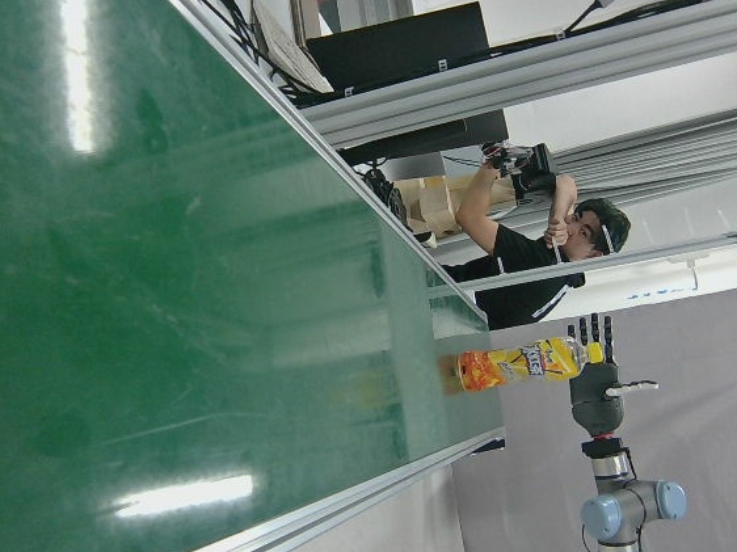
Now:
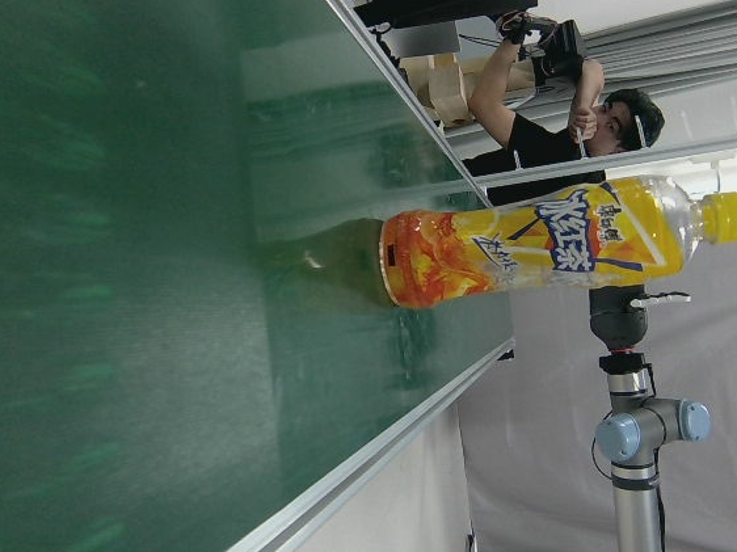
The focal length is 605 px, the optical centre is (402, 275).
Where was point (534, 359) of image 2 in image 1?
[527, 451]
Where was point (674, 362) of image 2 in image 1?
[655, 449]
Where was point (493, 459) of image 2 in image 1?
[495, 550]
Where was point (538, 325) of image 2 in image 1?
[529, 418]
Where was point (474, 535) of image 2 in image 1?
out of view
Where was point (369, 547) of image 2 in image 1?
out of view
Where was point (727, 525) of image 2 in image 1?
out of view
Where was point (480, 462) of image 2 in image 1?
out of view
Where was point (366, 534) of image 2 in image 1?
out of view
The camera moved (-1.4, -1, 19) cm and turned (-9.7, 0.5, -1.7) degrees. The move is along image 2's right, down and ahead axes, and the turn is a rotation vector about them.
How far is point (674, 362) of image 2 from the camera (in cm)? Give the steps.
In image 1: (655, 449)
Lens distortion: small
Corrected for the turn = (655, 449) rotated by (9.7, -0.5, 1.7) degrees = (637, 349)
Parallax in x = 637 - 674 = -37 px
Pixels from centre = 637 - 402 = 235 px
Depth = (focal length * move right - pixels from centre * move ahead) / parallax = (605 * (-1.4) - 235 * 19) / (-37) = (-847 - 4465) / (-37) = -5312 / (-37) = 143.6 cm
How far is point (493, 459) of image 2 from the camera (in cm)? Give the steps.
In image 1: (495, 550)
Lens distortion: small
Corrected for the turn = (495, 550) rotated by (9.7, -0.5, 1.7) degrees = (478, 436)
Parallax in y = 436 - 459 = -23 px
Pixels from centre = 436 - 275 = 161 px
Depth = (focal length * move down - pixels from centre * move ahead) / parallax = (605 * (-1) - 161 * 19) / (-23) = (-605 - 3059) / (-23) = -3664 / (-23) = 159.3 cm
